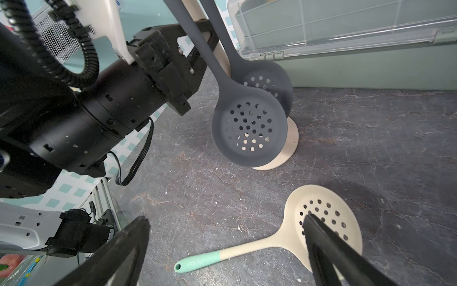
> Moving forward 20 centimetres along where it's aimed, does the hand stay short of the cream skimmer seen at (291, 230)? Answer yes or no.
No.
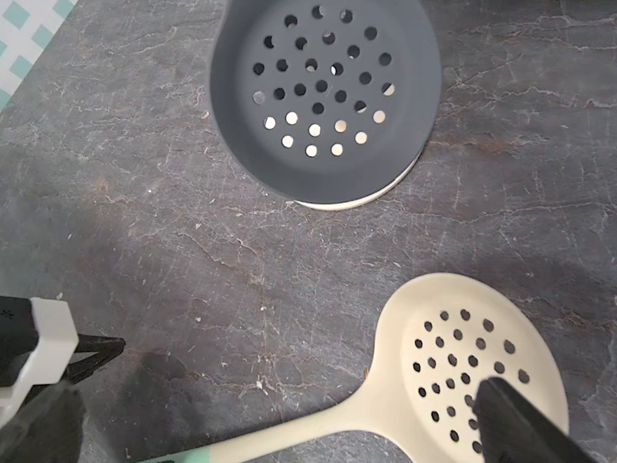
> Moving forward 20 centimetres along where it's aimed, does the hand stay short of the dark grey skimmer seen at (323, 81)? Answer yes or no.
No.
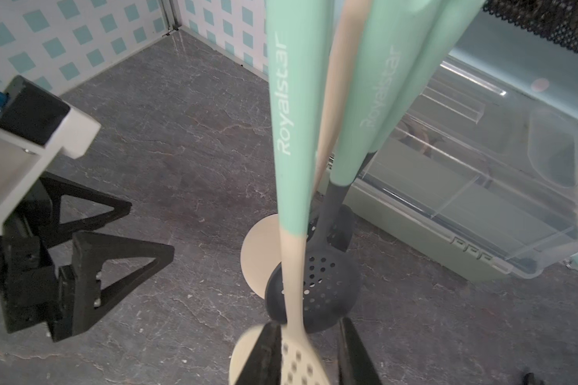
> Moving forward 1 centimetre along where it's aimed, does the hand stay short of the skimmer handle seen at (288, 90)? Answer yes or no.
Yes.
